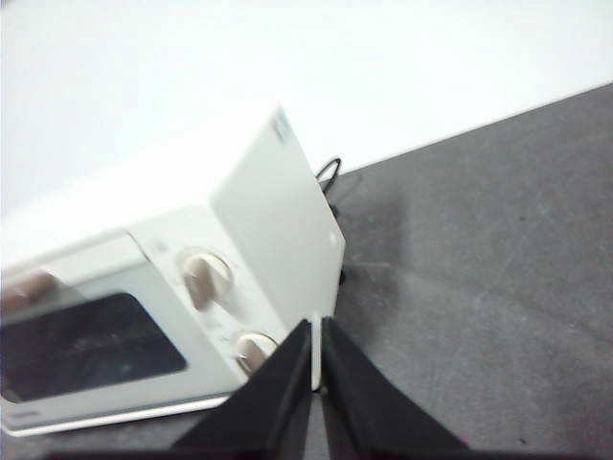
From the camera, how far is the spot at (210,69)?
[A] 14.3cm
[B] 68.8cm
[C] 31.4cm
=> [B]
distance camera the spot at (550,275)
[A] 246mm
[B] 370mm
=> [B]
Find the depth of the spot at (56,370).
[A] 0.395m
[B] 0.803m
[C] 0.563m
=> [A]
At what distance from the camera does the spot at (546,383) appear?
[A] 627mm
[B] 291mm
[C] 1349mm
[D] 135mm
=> [B]
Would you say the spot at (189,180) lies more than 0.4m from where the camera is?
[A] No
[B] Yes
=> [A]
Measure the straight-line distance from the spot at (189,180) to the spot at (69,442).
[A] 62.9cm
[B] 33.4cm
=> [B]
